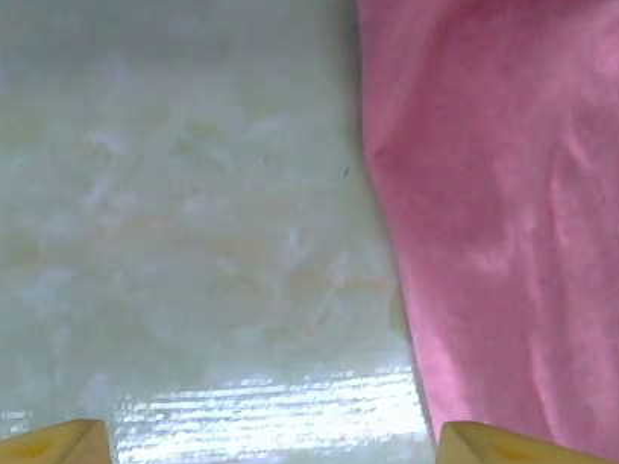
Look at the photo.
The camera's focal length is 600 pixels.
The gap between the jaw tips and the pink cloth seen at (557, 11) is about 18 cm.
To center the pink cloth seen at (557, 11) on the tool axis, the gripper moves 10 cm right and 4 cm up.
